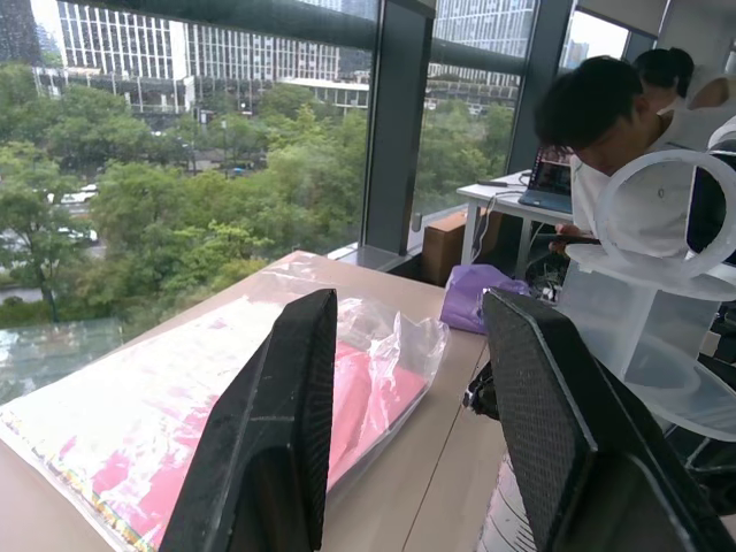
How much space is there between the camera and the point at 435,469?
15.70 inches

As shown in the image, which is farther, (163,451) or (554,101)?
(554,101)

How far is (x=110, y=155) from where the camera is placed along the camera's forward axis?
2.836ft

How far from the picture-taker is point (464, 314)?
2.021 ft

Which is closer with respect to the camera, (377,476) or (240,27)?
(377,476)

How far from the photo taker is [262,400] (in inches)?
2.51

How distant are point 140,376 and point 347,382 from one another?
194 millimetres

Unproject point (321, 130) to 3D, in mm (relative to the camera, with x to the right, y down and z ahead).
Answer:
(-130, -390, 1202)

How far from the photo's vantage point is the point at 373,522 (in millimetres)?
345

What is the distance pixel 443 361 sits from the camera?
1.826 ft

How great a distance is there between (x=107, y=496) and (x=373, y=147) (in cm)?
116.3

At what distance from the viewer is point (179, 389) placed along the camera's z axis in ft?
1.379

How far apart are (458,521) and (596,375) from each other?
336mm

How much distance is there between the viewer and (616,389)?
65mm

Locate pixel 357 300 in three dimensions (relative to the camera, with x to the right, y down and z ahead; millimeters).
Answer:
(-18, 25, 591)

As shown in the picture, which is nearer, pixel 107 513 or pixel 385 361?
pixel 107 513

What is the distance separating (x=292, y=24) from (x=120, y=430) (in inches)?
38.05

